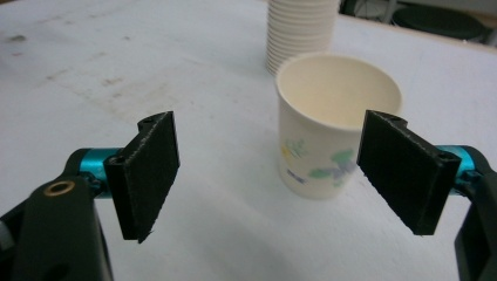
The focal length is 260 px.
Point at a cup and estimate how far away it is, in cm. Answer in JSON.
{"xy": [328, 132], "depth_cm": 13.2}
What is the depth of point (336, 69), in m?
0.174
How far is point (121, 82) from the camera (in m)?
0.287
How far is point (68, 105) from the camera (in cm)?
25.7
